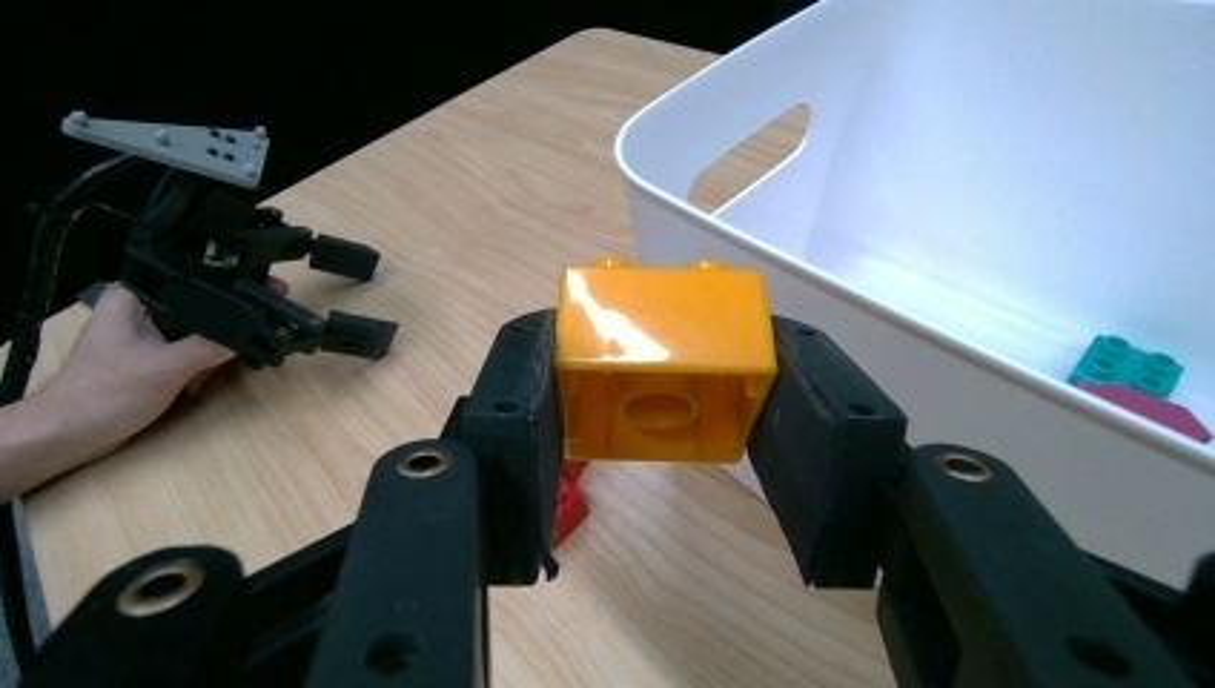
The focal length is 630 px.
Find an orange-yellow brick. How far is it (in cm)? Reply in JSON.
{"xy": [663, 359], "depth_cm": 9.1}
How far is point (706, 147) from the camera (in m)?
0.241
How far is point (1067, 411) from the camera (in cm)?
11.5
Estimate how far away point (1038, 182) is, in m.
0.265
